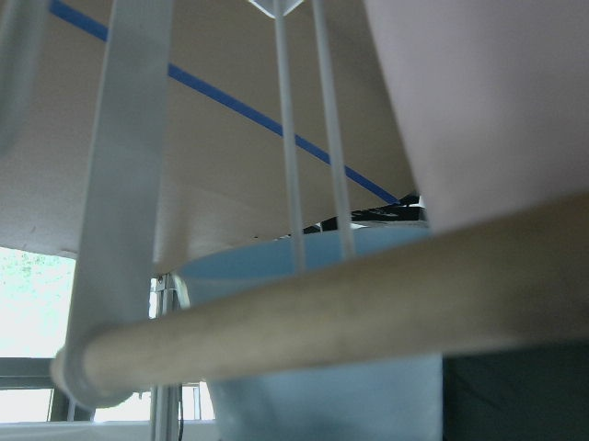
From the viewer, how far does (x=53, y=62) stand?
0.778ft

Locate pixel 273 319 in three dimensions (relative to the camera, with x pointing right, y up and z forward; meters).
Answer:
(-0.003, -0.013, 0.057)

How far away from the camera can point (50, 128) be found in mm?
294

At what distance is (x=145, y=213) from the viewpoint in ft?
0.382

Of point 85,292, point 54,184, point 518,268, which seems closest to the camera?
point 518,268

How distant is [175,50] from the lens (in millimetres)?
235

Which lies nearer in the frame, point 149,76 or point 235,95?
point 149,76

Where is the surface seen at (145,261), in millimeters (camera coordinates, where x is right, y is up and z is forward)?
(-39, -11, 112)

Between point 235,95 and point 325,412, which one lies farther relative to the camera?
point 235,95

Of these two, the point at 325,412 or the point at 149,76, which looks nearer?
the point at 325,412

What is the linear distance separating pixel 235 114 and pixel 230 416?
0.215m

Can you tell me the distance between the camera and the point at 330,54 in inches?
9.63

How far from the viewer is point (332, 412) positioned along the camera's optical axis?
11.1 centimetres

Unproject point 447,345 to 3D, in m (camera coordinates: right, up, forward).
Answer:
(0.018, -0.015, 0.050)

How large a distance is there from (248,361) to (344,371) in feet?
0.177

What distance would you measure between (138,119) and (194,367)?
3.22 inches

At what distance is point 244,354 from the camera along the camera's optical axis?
6.0 centimetres

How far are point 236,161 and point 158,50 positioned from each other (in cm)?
21.3

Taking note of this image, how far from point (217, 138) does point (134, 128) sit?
19.9 centimetres

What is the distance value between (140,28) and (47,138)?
0.701ft

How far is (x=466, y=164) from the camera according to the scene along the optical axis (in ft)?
0.418

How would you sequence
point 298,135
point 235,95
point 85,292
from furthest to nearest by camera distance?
point 298,135
point 235,95
point 85,292

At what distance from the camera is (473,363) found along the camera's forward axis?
429mm
